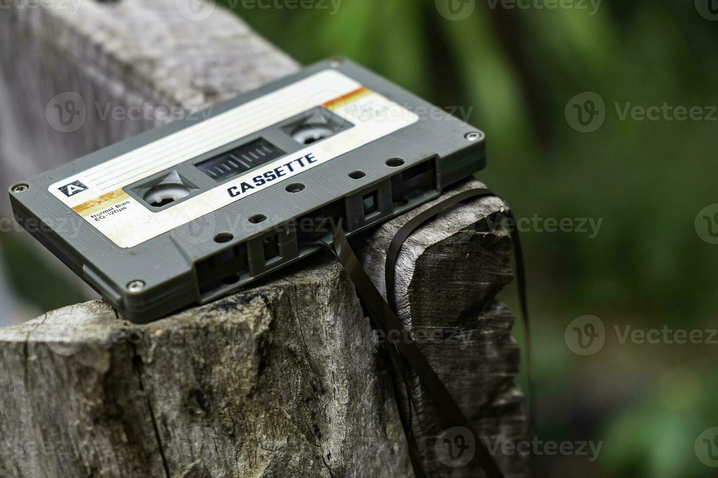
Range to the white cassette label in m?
About 0.38 m.
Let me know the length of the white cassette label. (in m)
About 0.09 m, I think.
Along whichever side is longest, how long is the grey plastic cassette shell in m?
About 0.11 m, I think.
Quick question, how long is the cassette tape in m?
Somewhere around 0.11 m.
